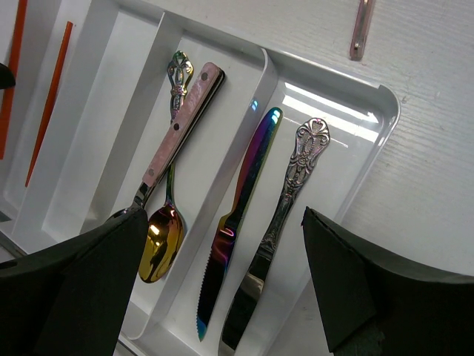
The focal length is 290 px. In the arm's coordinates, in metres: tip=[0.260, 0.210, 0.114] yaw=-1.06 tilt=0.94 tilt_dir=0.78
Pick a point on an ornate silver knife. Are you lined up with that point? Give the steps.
Ornate silver knife: pixel (285, 200)
Going straight down, the gripper lands at: (269, 203)
Offset right in the picture ≈ 0.013 m
Offset up in the picture ≈ 0.003 m
Picture right, in the arm's axes = (cos(yaw), sin(yaw)) = (cos(-1.06), sin(-1.06)) = (0.489, -0.872)
Picture up, in the arm's axes = (-sin(yaw), cos(yaw)) = (0.872, 0.489)
Move = offset right × picture right + offset up × picture up = 0.013 × (0.489, -0.872) + 0.003 × (0.872, 0.489) = (0.009, -0.010) m
Target = tip + move = (0.260, 0.210) + (0.009, -0.010) = (0.269, 0.200) m
Length of the move = √(0.009² + (-0.010)²) = 0.013 m
Lined up (within 0.02 m)? 0.013 < 0.02, so yes
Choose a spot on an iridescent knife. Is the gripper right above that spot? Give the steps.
Iridescent knife: pixel (237, 223)
Going straight down, the gripper lands at: (269, 203)
Offset right in the picture ≈ -0.027 m
Offset up in the picture ≈ -0.018 m
Picture right, in the arm's axes = (cos(yaw), sin(yaw)) = (cos(-1.06), sin(-1.06)) = (0.489, -0.872)
Picture up, in the arm's axes = (-sin(yaw), cos(yaw)) = (0.872, 0.489)
Move = offset right × picture right + offset up × picture up = -0.027 × (0.489, -0.872) + (-0.018) × (0.872, 0.489) = (-0.029, 0.015) m
Target = tip + move = (0.260, 0.210) + (-0.029, 0.015) = (0.231, 0.225) m
Length of the move = √((-0.029)² + 0.015²) = 0.033 m
Lined up (within 0.02 m)? 0.033 ≥ 0.02, so no
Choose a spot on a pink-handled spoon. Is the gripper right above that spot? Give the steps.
Pink-handled spoon: pixel (181, 122)
Going straight down, the gripper lands at: (269, 203)
Offset right in the picture ≈ -0.066 m
Offset up in the picture ≈ 0.066 m
Picture right, in the arm's axes = (cos(yaw), sin(yaw)) = (cos(-1.06), sin(-1.06)) = (0.489, -0.872)
Picture up, in the arm's axes = (-sin(yaw), cos(yaw)) = (0.872, 0.489)
Move = offset right × picture right + offset up × picture up = -0.066 × (0.489, -0.872) + 0.066 × (0.872, 0.489) = (0.025, 0.090) m
Target = tip + move = (0.260, 0.210) + (0.025, 0.090) = (0.285, 0.300) m
Length of the move = √(0.025² + 0.090²) = 0.093 m
Lined up (within 0.02 m)? 0.093 ≥ 0.02, so no
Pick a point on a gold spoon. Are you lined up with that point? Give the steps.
Gold spoon: pixel (160, 248)
Going straight down, the gripper lands at: (269, 203)
Offset right in the picture ≈ -0.086 m
Offset up in the picture ≈ -0.039 m
Picture right, in the arm's axes = (cos(yaw), sin(yaw)) = (cos(-1.06), sin(-1.06)) = (0.489, -0.872)
Picture up, in the arm's axes = (-sin(yaw), cos(yaw)) = (0.872, 0.489)
Move = offset right × picture right + offset up × picture up = -0.086 × (0.489, -0.872) + (-0.039) × (0.872, 0.489) = (-0.076, 0.056) m
Target = tip + move = (0.260, 0.210) + (-0.076, 0.056) = (0.184, 0.266) m
Length of the move = √((-0.076)² + 0.056²) = 0.094 m
Lined up (within 0.02 m)? 0.094 ≥ 0.02, so no
